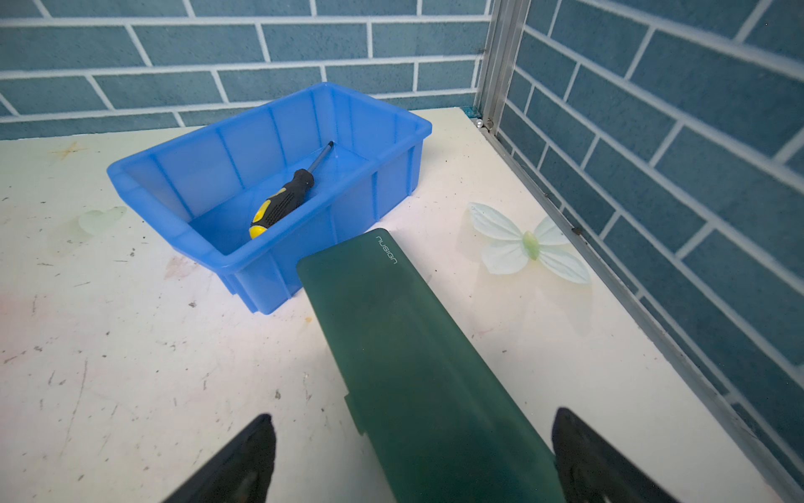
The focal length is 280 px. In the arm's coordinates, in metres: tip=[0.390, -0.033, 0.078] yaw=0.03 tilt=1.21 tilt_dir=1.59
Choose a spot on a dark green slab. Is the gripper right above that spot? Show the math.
Dark green slab: at (459, 446)
Where the gripper would land: (400, 452)
Offset right in the picture ≈ 0.028 m
Offset up in the picture ≈ 0.002 m
Picture right, in the arm's axes = (cos(yaw), sin(yaw)) = (cos(0.03), sin(0.03)) = (1.000, 0.030)
Picture up, in the arm's axes = (-sin(yaw), cos(yaw)) = (-0.030, 1.000)
Move = offset right × picture right + offset up × picture up = 0.028 × (1.000, 0.030) + 0.002 × (-0.030, 1.000) = (0.028, 0.003) m
New position = tip + move = (0.390, -0.033) + (0.028, 0.003) = (0.418, -0.030) m
Distance to move = √(0.028² + 0.003²) = 0.028 m
Lined up (within 0.02 m)? 0.028 ≥ 0.02, so no
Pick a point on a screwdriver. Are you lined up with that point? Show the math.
Screwdriver: at (291, 194)
Where the gripper would land: (400, 452)
Offset right in the picture ≈ -0.097 m
Offset up in the picture ≈ 0.172 m
Picture right, in the arm's axes = (cos(yaw), sin(yaw)) = (cos(0.03), sin(0.03)) = (1.000, 0.030)
Picture up, in the arm's axes = (-sin(yaw), cos(yaw)) = (-0.030, 1.000)
Move = offset right × picture right + offset up × picture up = -0.097 × (1.000, 0.030) + 0.172 × (-0.030, 1.000) = (-0.102, 0.169) m
New position = tip + move = (0.390, -0.033) + (-0.102, 0.169) = (0.288, 0.136) m
Distance to move = √((-0.102)² + 0.169²) = 0.197 m
Lined up (within 0.02 m)? 0.197 ≥ 0.02, so no
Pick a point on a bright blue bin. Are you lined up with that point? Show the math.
Bright blue bin: at (197, 185)
Where the gripper would land: (400, 452)
Offset right in the picture ≈ -0.174 m
Offset up in the picture ≈ 0.171 m
Picture right, in the arm's axes = (cos(yaw), sin(yaw)) = (cos(0.03), sin(0.03)) = (1.000, 0.030)
Picture up, in the arm's axes = (-sin(yaw), cos(yaw)) = (-0.030, 1.000)
Move = offset right × picture right + offset up × picture up = -0.174 × (1.000, 0.030) + 0.171 × (-0.030, 1.000) = (-0.179, 0.166) m
New position = tip + move = (0.390, -0.033) + (-0.179, 0.166) = (0.211, 0.133) m
Distance to move = √((-0.179)² + 0.166²) = 0.244 m
Lined up (within 0.02 m)? 0.244 ≥ 0.02, so no
